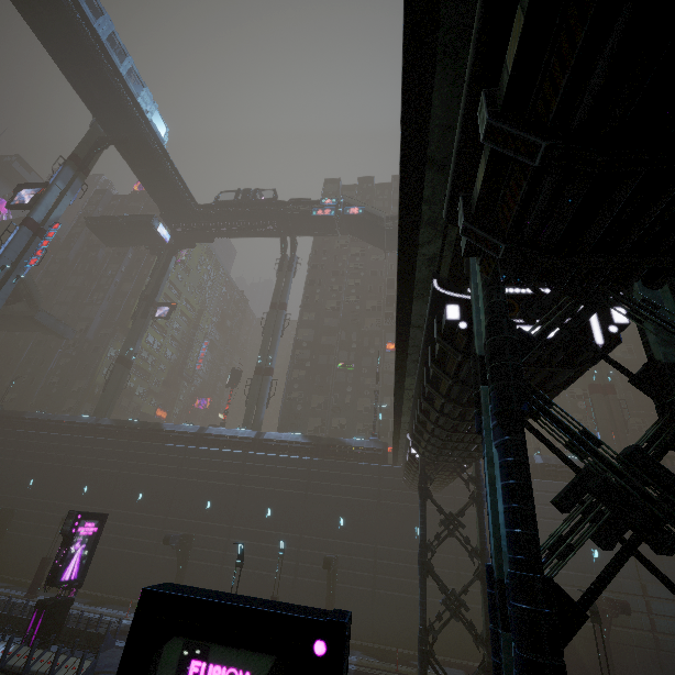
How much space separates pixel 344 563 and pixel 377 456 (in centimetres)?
842

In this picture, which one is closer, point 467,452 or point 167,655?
point 167,655

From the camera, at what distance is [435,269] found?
25.5ft

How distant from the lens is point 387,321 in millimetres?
48061

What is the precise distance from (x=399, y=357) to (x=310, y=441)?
2261 centimetres

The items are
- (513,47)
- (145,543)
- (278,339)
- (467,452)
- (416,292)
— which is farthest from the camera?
(278,339)

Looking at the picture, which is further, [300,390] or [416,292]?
[300,390]

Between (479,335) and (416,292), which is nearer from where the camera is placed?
(479,335)

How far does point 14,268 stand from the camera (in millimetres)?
30353

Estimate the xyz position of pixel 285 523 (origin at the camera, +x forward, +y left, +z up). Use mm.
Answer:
(28694, 4271, -15323)

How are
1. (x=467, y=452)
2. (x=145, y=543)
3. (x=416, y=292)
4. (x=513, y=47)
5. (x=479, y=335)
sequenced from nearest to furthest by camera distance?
(x=513, y=47) < (x=479, y=335) < (x=416, y=292) < (x=467, y=452) < (x=145, y=543)

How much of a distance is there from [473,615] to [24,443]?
4329cm

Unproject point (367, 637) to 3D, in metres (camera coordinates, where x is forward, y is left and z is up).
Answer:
(24.50, -2.15, -21.08)

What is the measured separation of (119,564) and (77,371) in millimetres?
34407

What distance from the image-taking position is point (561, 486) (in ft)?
89.4

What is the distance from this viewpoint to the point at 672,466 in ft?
91.6

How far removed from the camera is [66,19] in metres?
29.2

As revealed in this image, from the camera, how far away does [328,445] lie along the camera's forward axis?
31669 millimetres

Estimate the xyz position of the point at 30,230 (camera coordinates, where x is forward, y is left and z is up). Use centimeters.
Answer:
(3145, 2754, 961)

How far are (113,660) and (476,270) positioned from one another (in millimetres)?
23693

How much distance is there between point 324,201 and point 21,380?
51054 mm

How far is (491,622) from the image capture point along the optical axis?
424 cm

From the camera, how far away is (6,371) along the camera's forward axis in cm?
5366
